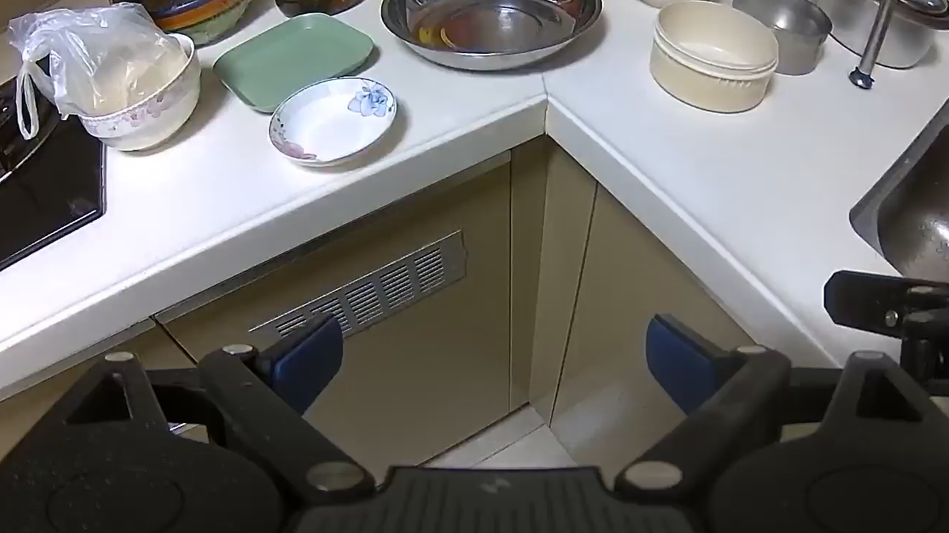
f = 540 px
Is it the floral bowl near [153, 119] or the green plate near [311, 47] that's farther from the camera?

green plate

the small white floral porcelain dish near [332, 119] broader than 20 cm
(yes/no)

no

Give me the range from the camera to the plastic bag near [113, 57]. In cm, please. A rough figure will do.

36

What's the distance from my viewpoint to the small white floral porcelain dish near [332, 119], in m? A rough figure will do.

0.44

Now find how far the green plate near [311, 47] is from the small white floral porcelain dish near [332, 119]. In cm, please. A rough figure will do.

13

